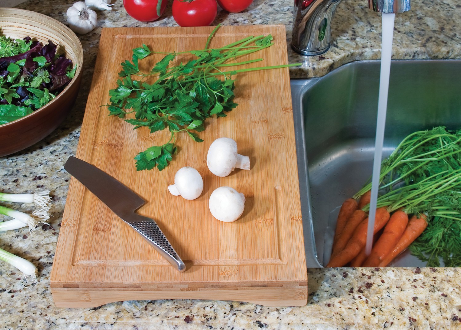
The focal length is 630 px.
Looking at the carrot at x=359, y=239, how wide is it? Answer in millimetres. No need to be exact. Answer: 23 millimeters
i need the depth for the white button mushroom at x=225, y=157
Answer in millimetres. No need to be exact. Answer: 734 millimeters
Do you know how wide the white button mushroom at x=225, y=157 is? Answer in millimetres. No need to be exact. Answer: 46 millimeters
Width of the fresh parsley please. Answer in millimetres. No need to be exact. Answer: 145 millimeters
